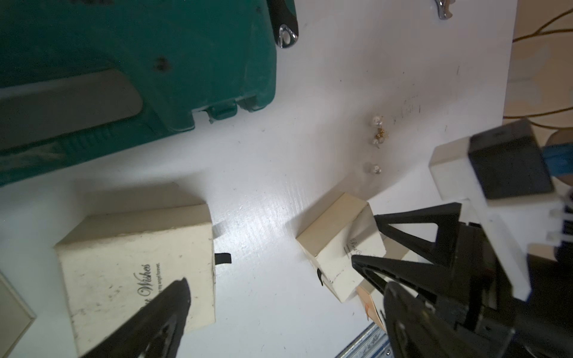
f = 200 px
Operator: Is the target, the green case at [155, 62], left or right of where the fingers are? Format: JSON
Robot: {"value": "left"}
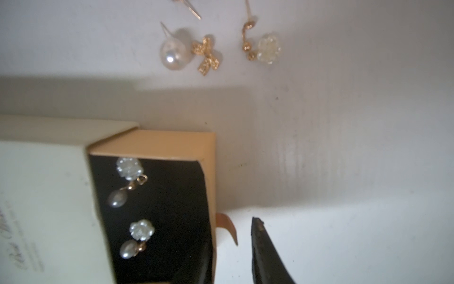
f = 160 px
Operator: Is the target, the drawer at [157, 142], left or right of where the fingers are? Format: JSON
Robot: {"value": "left"}
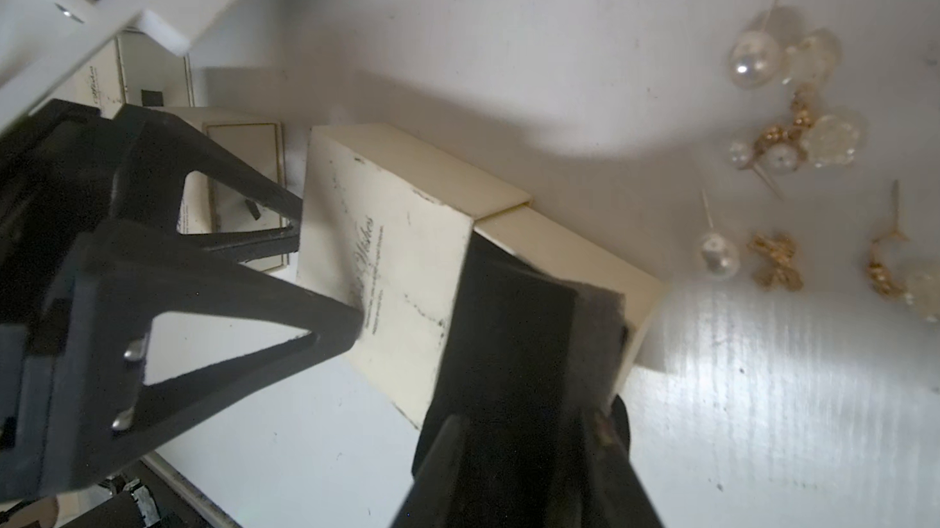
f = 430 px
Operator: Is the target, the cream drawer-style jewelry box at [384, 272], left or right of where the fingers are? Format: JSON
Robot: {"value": "left"}
